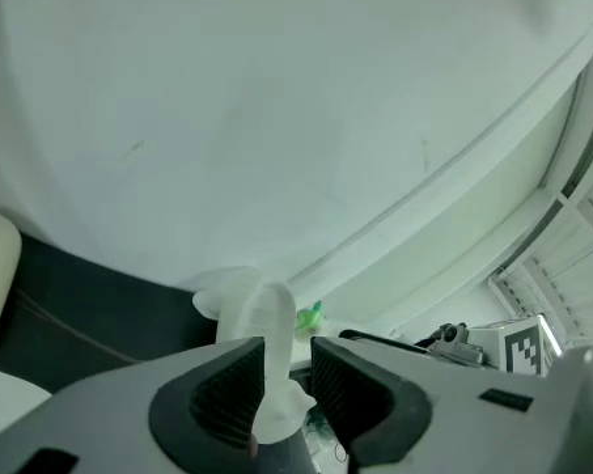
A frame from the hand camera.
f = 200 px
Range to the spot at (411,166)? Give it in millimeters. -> That's 164 millimeters.
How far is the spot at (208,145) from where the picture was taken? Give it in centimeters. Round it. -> Its depth is about 10 centimeters.
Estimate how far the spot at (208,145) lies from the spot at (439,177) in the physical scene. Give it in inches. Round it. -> That's roughly 9 inches.
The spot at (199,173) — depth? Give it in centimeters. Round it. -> It's about 11 centimeters away.
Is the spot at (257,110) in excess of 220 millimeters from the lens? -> no
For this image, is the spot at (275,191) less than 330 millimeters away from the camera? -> yes
